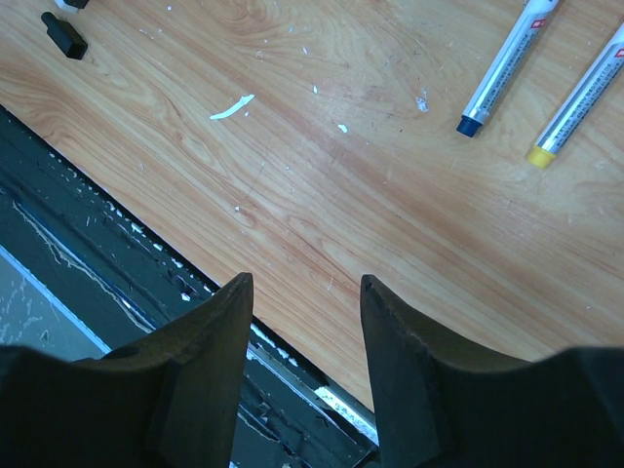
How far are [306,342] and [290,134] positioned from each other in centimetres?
13.3

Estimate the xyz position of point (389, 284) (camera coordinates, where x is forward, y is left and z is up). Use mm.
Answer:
(218, -46, -30)

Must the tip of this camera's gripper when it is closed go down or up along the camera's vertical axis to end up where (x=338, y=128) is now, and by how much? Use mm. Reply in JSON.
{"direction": "up", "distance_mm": 76}

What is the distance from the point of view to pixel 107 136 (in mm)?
273

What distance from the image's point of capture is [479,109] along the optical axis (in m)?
0.172

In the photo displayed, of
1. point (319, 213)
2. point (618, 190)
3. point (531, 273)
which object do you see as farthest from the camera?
point (319, 213)

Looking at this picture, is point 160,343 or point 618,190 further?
point 618,190

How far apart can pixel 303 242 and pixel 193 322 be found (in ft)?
0.465

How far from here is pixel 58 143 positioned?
0.295m

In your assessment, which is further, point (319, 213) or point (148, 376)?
point (319, 213)

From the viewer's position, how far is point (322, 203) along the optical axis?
0.222 meters

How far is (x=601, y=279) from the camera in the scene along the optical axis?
17.7 centimetres

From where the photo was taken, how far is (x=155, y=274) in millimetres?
287

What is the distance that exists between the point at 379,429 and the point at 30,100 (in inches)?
13.52

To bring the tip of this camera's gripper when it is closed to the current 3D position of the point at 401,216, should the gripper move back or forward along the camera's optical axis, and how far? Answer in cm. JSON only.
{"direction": "forward", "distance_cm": 5.8}

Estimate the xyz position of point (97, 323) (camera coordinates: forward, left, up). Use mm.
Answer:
(322, 182, -79)

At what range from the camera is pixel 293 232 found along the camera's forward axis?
0.767 ft

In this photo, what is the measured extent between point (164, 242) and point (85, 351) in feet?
0.501

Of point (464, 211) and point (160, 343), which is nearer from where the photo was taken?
point (160, 343)

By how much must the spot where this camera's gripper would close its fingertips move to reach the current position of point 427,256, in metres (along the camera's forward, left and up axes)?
(0.057, -0.071, 0.006)

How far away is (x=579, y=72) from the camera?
0.163 metres

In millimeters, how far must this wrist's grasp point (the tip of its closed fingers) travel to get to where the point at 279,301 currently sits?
105

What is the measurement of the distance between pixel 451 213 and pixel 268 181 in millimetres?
107

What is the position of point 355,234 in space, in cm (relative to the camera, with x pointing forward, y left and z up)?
(21.9, -2.7, -0.2)

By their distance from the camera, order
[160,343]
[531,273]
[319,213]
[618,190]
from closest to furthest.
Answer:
[160,343] → [618,190] → [531,273] → [319,213]

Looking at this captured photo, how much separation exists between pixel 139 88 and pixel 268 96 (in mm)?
98

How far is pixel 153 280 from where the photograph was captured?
0.950 ft
